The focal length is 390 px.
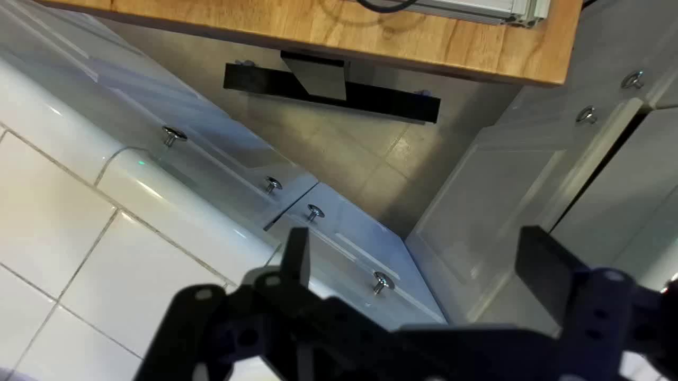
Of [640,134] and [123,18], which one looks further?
[640,134]

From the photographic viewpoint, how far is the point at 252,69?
104.5cm

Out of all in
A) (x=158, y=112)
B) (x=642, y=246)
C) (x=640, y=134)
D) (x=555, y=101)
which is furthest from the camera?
(x=555, y=101)

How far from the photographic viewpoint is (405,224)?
113.6cm

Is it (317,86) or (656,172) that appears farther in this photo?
(317,86)

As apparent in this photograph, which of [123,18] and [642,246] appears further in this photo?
[123,18]

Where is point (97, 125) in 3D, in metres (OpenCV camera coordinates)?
(-0.212, -0.059, 0.337)

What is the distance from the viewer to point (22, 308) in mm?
346

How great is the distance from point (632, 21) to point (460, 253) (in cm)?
48.3

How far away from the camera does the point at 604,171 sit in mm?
486

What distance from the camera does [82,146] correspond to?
0.324 meters

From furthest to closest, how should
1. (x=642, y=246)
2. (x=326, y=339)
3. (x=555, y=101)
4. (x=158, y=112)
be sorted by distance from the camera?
1. (x=555, y=101)
2. (x=158, y=112)
3. (x=642, y=246)
4. (x=326, y=339)

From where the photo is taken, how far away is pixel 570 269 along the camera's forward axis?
0.126m

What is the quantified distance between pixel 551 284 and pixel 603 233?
0.353 metres

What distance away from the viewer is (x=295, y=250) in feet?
0.446

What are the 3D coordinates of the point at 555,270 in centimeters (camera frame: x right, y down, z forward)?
(7.2, 2.6, 13.1)

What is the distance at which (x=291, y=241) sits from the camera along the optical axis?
0.143 meters

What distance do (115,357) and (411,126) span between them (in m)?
0.926

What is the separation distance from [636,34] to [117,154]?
0.742 meters

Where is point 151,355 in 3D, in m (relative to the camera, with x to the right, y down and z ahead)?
(-0.042, 0.036, 0.086)

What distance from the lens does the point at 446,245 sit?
782mm

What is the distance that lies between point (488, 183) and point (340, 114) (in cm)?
48.7

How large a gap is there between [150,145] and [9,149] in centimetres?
10.7
